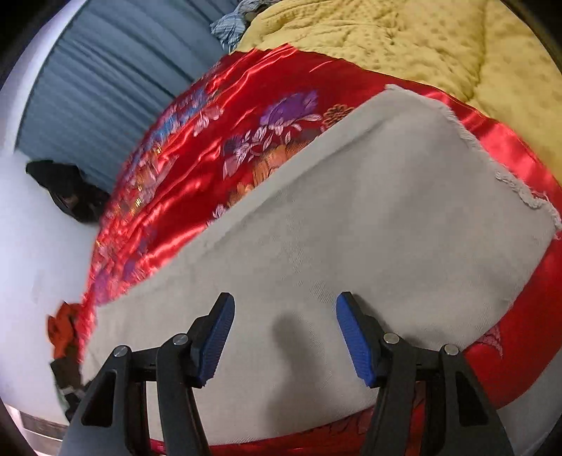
What distance is point (271,264) from the camera at in mm? Roughly is fine.
It's roughly 148 mm from the lens.
Okay, point (120,252) versus point (299,71): which one's closer to the camera?
Point (299,71), I think.
How far away does point (333,166) sit from the point where this was shot in mm? Roughly is fine.
Its depth is about 140 mm.
Which has more distance from the camera: point (150,263) or point (285,366)?
Point (150,263) is further away.
Is distance camera to point (387,356) smaller than 30 mm? (yes/no)
No
